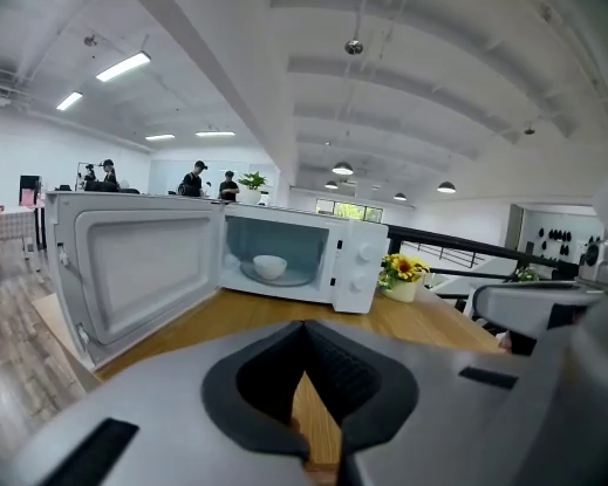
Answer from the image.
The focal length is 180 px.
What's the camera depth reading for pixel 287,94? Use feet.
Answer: 9.7 ft
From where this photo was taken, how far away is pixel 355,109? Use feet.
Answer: 10.9 ft
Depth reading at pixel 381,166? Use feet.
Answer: 17.5 ft
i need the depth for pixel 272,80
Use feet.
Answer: 6.9 ft
